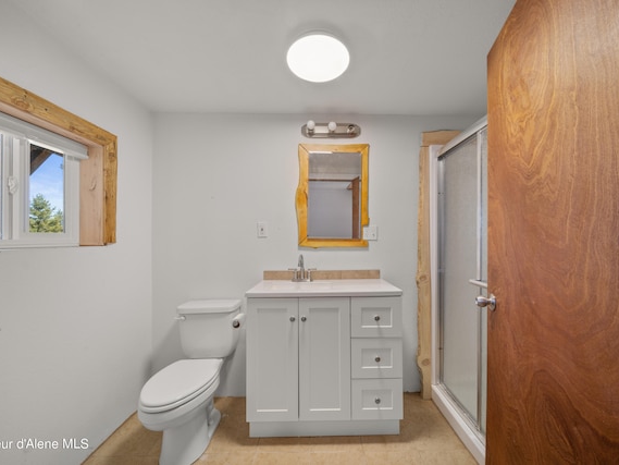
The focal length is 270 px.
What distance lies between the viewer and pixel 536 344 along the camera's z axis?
66 cm

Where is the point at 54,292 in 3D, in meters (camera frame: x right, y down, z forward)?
(-1.16, 0.27, 1.31)

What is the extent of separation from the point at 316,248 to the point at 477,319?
3.62 ft

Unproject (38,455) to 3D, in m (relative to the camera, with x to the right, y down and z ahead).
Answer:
(-1.14, 0.94, 1.21)

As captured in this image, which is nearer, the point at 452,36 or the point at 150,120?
the point at 452,36

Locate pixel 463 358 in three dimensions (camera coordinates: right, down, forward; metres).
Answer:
(0.91, 0.74, 1.54)

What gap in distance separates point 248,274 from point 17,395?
3.87 feet

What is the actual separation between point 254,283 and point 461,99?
1923 mm

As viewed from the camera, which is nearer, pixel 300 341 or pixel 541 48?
pixel 541 48

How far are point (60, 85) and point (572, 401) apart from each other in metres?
2.18

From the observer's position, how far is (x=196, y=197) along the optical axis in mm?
2043

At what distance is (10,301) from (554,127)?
1888 mm

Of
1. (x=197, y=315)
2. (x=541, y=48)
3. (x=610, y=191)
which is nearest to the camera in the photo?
(x=610, y=191)

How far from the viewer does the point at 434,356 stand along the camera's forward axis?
1886 mm

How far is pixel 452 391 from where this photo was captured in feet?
5.59

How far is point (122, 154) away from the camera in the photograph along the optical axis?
69.2 inches

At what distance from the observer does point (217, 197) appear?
204 centimetres

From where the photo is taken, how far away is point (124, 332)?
1751 mm

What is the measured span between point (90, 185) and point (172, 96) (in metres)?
0.75

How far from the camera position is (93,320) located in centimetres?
151

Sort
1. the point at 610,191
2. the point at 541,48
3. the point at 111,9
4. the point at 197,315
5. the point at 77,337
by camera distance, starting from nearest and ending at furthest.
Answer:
the point at 610,191 < the point at 541,48 < the point at 111,9 < the point at 77,337 < the point at 197,315

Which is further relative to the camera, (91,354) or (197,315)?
(197,315)

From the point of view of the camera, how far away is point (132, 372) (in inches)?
71.4
